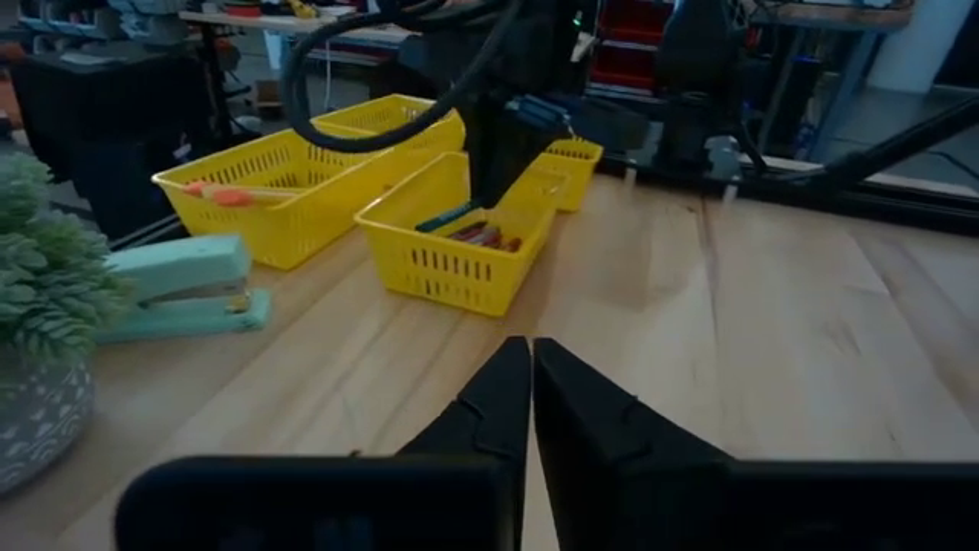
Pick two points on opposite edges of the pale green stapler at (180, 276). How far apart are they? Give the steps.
Physical span ≈ 5.4 cm
Edge pixels: (177, 241), (185, 334)
Span in the image = √((185 - 177)² + (334 - 241)²) = 93 px
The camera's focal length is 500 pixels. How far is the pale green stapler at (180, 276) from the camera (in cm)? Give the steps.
Depth = focal length × physical span / span in the image = 500 × 5.4 / 93 = 29.0 cm
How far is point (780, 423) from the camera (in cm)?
26.5
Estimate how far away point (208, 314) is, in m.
0.291
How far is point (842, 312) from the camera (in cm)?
36.2
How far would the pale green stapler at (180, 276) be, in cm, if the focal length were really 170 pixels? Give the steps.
Depth = focal length × physical span / span in the image = 170 × 5.4 / 93 = 9.9 cm
